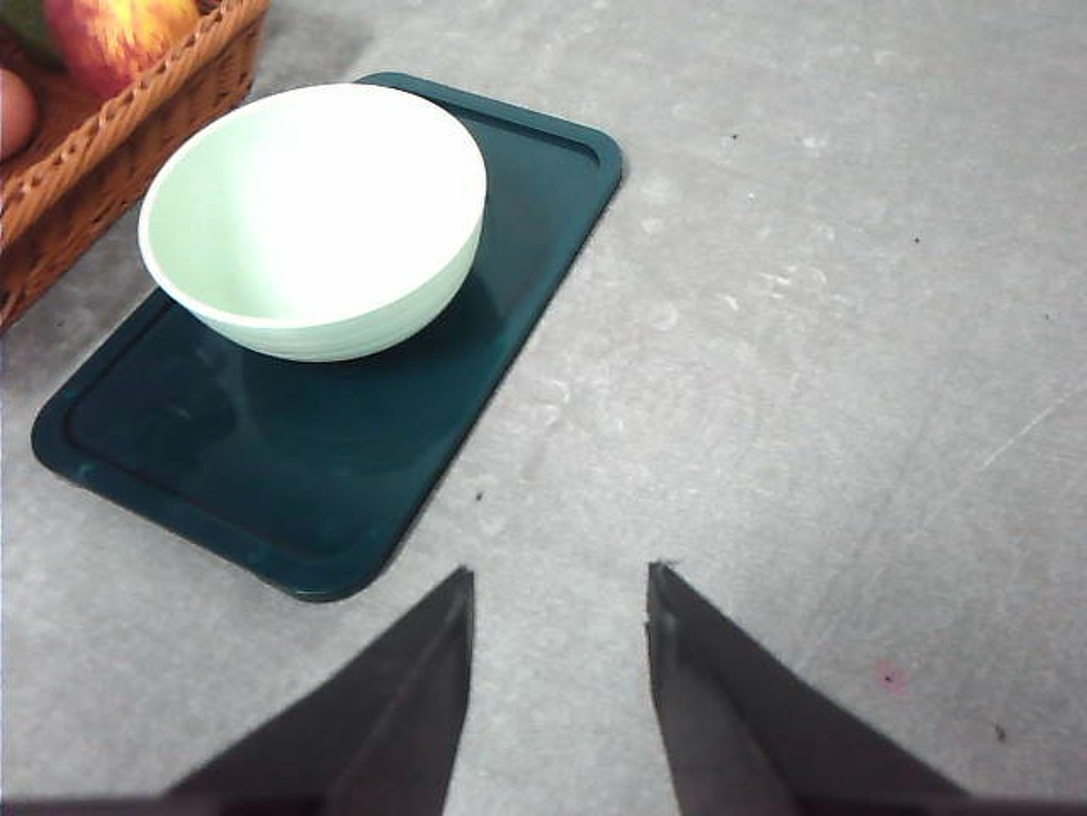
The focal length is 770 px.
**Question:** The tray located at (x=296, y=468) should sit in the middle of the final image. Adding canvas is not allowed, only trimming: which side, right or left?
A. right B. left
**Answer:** A. right

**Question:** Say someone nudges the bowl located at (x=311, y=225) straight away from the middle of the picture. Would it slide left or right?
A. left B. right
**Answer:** A. left

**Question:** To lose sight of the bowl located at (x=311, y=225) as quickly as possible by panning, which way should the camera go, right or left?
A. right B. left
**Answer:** A. right

